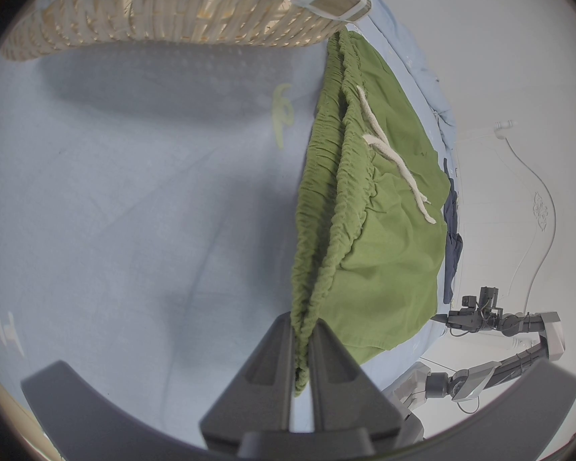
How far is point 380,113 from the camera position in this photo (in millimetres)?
146

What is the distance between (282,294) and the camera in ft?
0.367

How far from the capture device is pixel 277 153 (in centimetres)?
11.1

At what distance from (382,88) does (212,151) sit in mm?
211

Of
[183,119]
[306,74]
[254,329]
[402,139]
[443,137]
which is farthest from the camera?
[443,137]

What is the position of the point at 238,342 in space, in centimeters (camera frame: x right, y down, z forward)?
(-3.1, 6.8, 9.4)

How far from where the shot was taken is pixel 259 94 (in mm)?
101

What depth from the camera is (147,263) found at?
7.0 cm

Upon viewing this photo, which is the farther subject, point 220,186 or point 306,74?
point 306,74

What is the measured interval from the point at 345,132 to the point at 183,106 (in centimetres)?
10.3

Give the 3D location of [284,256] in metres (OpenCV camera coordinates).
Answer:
(-0.002, 0.017, 0.114)

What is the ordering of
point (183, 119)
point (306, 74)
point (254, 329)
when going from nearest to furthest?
point (183, 119)
point (254, 329)
point (306, 74)

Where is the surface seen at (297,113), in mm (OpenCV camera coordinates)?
(6, -91, 119)

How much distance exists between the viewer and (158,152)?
0.072 meters

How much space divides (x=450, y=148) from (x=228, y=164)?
1.152 m

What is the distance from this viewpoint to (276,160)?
0.111 metres

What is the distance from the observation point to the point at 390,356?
0.732 ft

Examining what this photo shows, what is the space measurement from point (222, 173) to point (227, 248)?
0.136 feet

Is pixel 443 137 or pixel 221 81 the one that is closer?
pixel 221 81

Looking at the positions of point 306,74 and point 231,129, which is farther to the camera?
point 306,74

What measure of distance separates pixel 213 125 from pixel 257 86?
0.049 metres

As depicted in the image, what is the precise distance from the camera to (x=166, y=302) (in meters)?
0.074

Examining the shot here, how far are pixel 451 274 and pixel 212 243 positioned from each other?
81.1 cm
